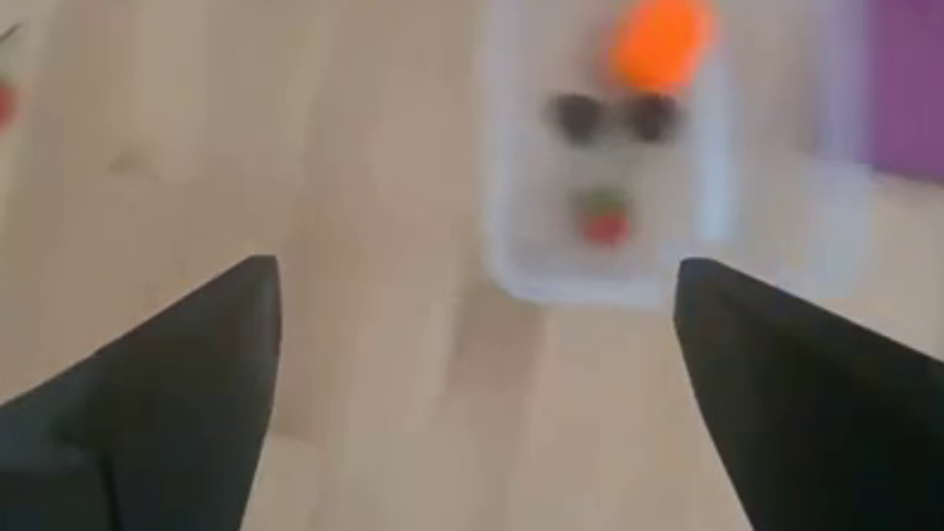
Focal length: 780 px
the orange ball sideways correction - 120 mm to the right
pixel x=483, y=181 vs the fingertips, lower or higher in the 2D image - higher
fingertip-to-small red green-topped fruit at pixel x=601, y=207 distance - 312 mm
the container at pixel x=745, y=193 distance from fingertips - 353 mm
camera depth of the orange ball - 372 mm
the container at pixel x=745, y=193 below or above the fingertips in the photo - above
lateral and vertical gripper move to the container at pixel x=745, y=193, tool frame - 179 mm to the right, 103 mm down
